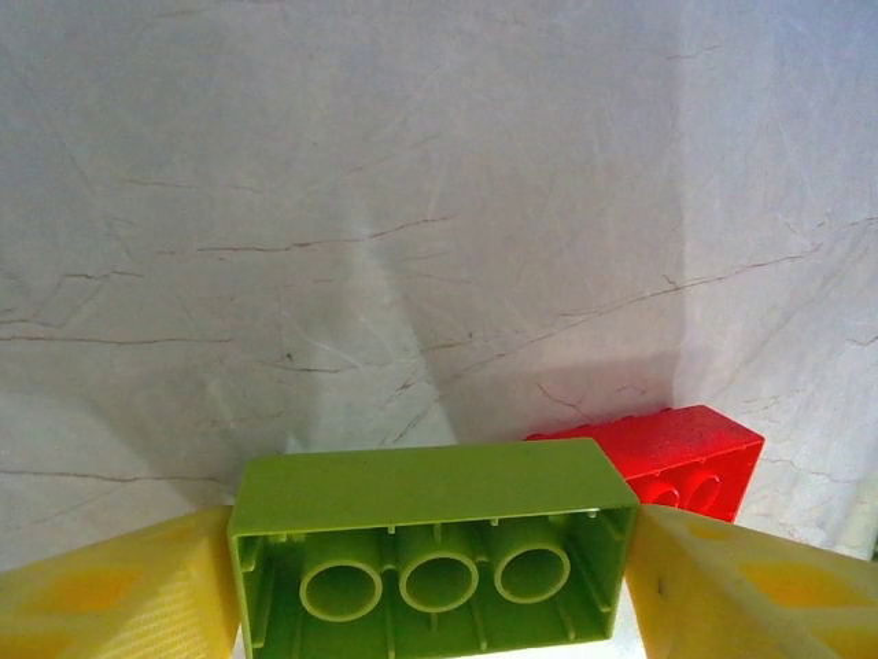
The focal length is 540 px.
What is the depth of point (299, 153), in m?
0.082
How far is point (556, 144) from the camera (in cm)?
10.4
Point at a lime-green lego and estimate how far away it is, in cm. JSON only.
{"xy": [427, 527], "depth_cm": 8.5}
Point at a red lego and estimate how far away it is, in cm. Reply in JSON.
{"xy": [672, 460], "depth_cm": 12.2}
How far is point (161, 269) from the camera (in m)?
0.079
